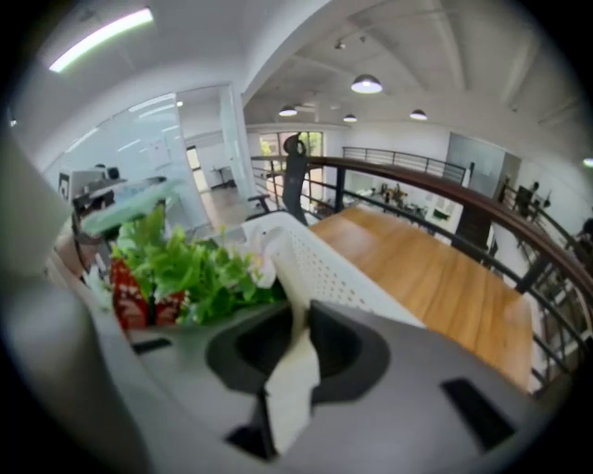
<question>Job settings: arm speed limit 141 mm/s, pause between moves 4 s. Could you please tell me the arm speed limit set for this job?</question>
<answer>The arm speed limit for this job is 141 mm/s.</answer>
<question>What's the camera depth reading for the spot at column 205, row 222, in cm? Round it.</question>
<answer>Around 228cm.</answer>
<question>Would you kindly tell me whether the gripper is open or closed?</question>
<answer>The gripper appears to be closed or nearly closed, with a thin pale strip at its jaws.</answer>
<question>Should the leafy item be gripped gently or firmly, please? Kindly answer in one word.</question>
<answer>Gently</answer>
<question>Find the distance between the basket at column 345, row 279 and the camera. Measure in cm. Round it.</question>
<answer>Its depth is about 16cm.</answer>
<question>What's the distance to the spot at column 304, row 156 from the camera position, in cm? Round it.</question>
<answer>The camera is 93cm from the spot at column 304, row 156.</answer>
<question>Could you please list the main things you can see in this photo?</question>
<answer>I can see green leafy foliage, a red patterned item, a white perforated basket, a wooden surface, a dark railing, glass panels and ceiling lamps.</answer>
